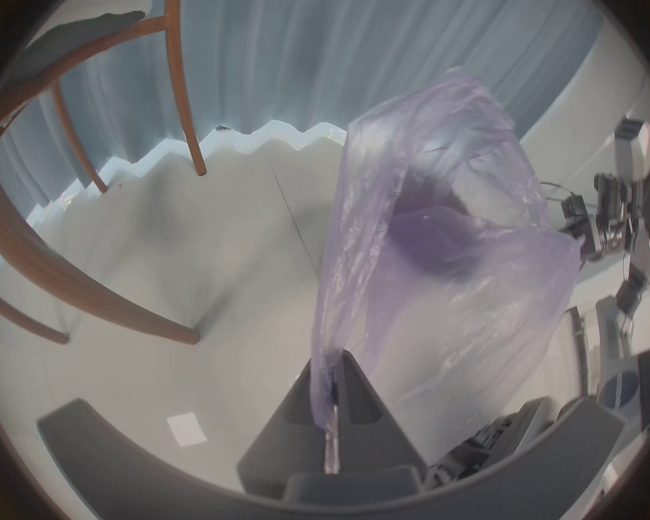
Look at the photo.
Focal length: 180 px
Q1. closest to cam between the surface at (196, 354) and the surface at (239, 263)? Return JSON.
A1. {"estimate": "surface at (196, 354)"}

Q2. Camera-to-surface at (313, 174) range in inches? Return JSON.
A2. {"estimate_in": 21.0}

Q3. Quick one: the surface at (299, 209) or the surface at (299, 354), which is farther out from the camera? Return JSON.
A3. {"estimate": "surface at (299, 209)"}

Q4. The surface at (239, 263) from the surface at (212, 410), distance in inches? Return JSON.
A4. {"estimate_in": 11.3}

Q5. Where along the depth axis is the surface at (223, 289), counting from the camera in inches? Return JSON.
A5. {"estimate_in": 13.1}

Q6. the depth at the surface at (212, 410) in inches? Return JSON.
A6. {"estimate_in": 9.2}

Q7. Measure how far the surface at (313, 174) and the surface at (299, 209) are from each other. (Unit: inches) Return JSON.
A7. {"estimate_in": 6.1}

